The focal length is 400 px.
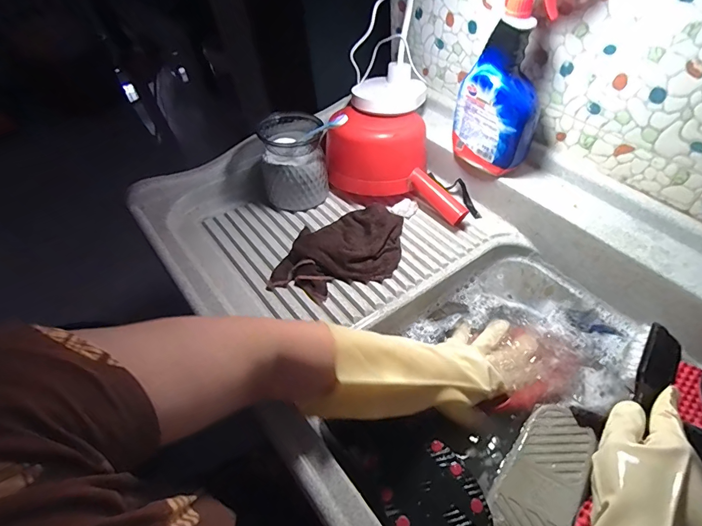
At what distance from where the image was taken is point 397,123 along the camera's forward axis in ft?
2.157

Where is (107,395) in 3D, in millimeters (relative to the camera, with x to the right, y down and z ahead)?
(-131, 72, 229)

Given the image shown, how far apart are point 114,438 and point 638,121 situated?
62.2 cm

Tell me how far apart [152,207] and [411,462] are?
52.2 cm

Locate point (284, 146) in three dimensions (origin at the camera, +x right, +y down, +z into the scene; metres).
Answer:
(-0.099, -0.176, 0.614)

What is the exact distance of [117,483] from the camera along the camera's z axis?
9.13 inches

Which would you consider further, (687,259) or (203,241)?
(203,241)

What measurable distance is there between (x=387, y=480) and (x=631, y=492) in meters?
0.238

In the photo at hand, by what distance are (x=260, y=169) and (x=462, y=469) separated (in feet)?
1.691

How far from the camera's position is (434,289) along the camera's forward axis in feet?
1.871

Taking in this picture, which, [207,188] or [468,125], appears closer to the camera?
[468,125]

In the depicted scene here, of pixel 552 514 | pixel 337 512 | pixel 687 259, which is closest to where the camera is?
pixel 337 512

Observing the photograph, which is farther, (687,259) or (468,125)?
(468,125)

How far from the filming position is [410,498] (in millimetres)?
417

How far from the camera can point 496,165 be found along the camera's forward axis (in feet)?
1.992

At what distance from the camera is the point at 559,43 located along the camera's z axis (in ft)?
1.688

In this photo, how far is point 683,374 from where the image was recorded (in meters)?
0.458

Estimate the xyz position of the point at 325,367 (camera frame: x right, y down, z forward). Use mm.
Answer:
(-22, 94, 364)

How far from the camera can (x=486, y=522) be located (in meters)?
0.393

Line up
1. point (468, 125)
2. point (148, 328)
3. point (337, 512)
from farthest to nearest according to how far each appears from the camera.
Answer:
1. point (468, 125)
2. point (337, 512)
3. point (148, 328)

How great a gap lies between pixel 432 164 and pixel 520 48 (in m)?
0.243

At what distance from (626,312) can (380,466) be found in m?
0.408

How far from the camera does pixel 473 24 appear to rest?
0.607 metres
